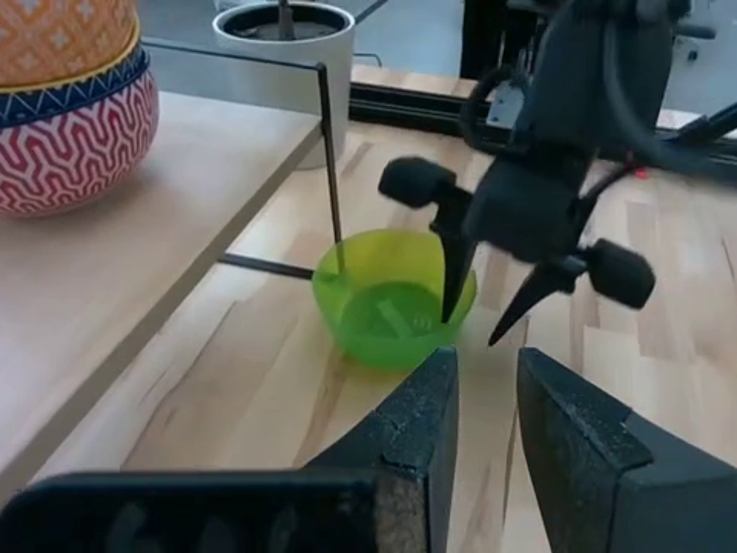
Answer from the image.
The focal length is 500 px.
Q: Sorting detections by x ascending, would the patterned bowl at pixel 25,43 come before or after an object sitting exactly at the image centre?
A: before
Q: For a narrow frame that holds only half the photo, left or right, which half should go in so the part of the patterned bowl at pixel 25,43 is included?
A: left
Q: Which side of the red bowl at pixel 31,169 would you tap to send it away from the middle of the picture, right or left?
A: right
